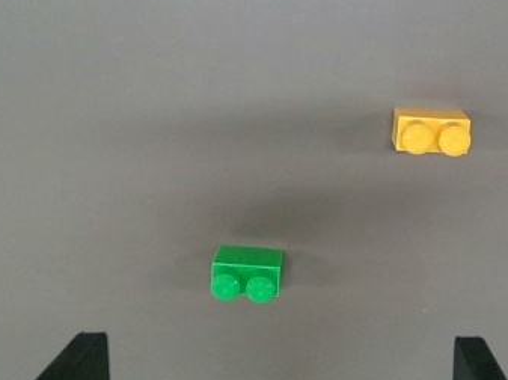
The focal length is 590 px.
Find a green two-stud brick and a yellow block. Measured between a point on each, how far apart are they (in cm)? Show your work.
Green two-stud brick: at (244, 270), depth ≈ 53.1 cm
Yellow block: at (422, 128), depth ≈ 49.1 cm
Difference in the image plane ≈ 20.1 cm
Depth difference = 53.1 - 49.1 = 4.0 cm
Total distance = sqrt(difference in the image plane^2 + depth difference^2) = sqrt(20.1^2 + 4.0^2) = 20.5 cm
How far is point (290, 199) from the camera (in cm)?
55.3
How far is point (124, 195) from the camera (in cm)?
55.2
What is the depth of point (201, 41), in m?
0.517
